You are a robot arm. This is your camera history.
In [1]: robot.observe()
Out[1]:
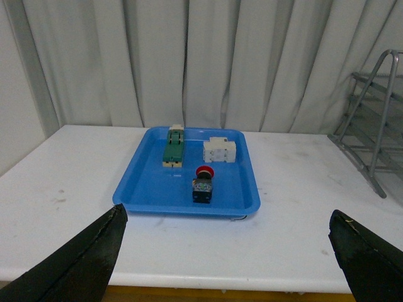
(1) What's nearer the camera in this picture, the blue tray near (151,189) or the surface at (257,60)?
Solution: the blue tray near (151,189)
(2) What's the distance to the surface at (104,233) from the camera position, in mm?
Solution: 81 millimetres
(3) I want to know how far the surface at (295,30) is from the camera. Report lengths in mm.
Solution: 581 millimetres
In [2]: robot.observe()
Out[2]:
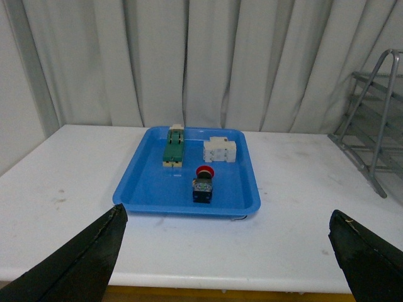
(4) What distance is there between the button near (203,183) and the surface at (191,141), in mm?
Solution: 232 millimetres
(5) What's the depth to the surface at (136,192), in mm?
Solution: 503 millimetres
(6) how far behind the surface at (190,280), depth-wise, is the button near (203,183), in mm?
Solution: 121 millimetres
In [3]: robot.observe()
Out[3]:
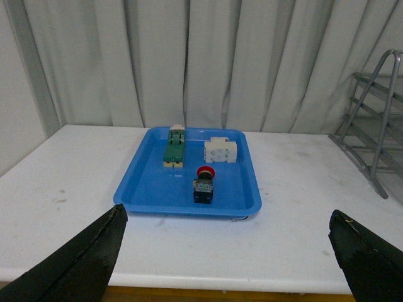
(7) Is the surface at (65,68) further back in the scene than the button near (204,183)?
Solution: yes
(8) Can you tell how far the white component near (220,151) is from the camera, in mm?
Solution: 593 millimetres
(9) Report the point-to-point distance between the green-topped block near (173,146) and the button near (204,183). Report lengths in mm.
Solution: 161 millimetres
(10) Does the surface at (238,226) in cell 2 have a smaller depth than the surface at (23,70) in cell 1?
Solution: yes
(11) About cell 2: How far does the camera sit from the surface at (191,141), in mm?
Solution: 686 millimetres
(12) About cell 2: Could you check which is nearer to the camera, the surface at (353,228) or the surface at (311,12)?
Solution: the surface at (353,228)
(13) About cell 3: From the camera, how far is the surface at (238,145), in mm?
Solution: 650 millimetres
